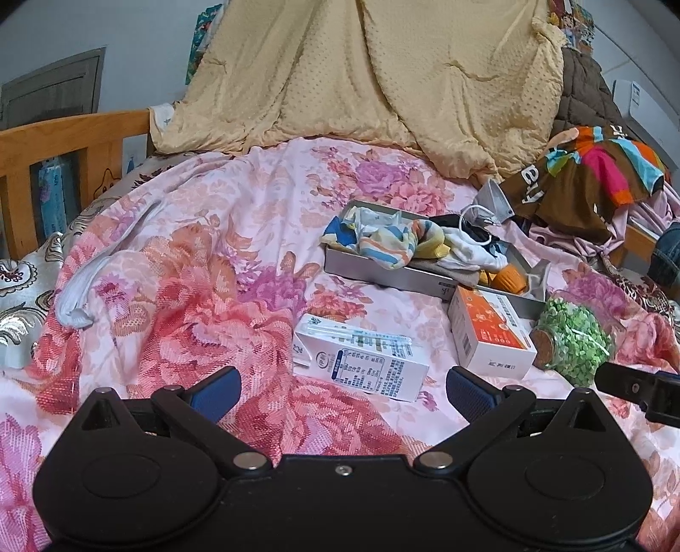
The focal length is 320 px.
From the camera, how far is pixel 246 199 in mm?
413

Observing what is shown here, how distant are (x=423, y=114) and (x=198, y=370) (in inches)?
35.25

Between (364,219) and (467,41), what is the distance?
93.7 cm

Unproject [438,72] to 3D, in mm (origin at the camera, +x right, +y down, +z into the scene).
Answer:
(317, -747, 852)

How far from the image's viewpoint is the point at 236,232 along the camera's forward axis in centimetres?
35.9

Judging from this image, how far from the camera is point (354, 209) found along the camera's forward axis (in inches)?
23.72

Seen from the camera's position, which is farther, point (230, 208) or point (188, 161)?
point (188, 161)

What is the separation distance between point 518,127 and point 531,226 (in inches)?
13.28

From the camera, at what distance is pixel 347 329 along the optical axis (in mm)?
269

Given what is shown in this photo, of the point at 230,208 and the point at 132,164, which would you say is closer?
the point at 230,208

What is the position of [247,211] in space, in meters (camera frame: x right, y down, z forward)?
(-0.136, -0.115, 0.423)

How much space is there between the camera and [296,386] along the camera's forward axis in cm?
22.4

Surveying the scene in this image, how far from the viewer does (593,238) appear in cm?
53.1

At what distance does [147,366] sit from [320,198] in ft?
1.59

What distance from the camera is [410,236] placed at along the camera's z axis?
0.41m

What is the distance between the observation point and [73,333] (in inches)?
4.96

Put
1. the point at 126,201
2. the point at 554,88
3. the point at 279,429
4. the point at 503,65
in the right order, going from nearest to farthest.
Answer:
the point at 279,429, the point at 126,201, the point at 554,88, the point at 503,65

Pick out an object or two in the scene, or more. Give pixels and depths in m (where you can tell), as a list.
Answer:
- white carton (366, 365): 0.242 m
- wooden bed rail (64, 140)
- grey tray (383, 274): 0.417 m
- grey face mask (489, 204): 0.426 m
